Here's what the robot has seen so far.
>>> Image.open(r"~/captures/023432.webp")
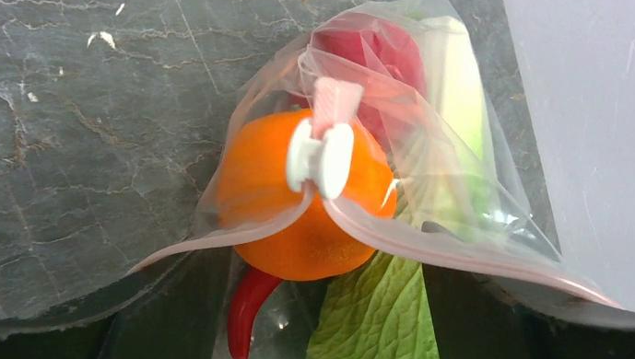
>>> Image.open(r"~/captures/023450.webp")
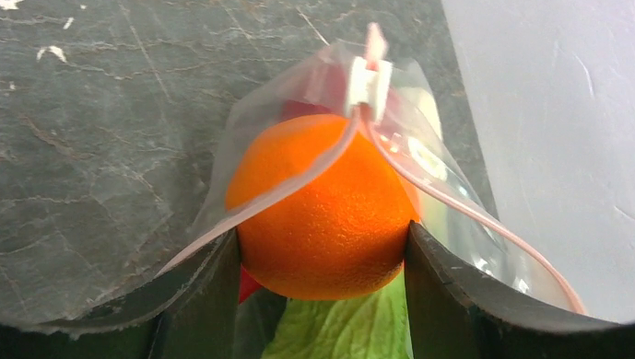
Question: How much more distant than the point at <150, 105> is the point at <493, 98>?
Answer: 44.0 cm.

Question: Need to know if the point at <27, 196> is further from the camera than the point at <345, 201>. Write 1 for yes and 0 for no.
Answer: 1

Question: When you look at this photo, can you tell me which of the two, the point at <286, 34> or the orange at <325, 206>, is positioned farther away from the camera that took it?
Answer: The point at <286, 34>.

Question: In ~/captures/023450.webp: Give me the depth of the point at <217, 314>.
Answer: 10.1 cm.

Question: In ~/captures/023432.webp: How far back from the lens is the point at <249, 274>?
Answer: 18.4 cm.

